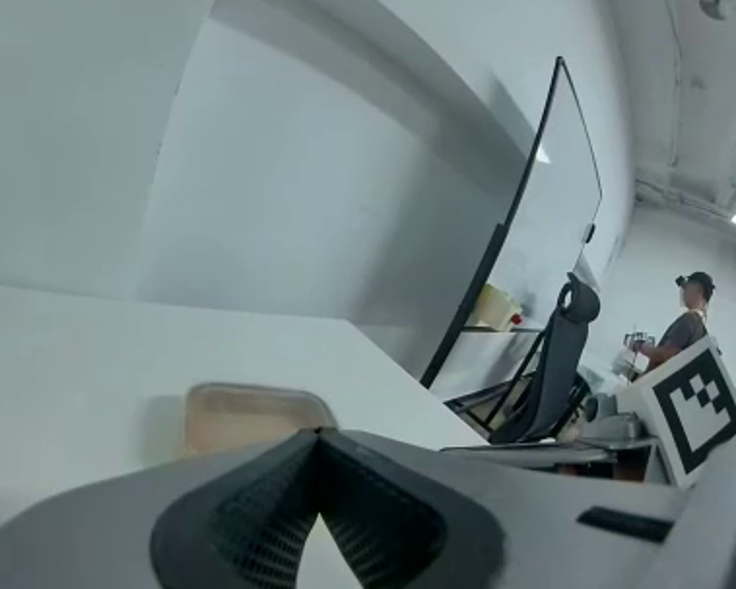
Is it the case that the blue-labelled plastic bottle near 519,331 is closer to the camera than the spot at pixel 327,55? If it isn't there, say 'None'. None
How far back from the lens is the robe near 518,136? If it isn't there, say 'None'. None
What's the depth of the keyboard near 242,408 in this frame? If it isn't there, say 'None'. None
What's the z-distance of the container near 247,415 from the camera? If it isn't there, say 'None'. 297mm
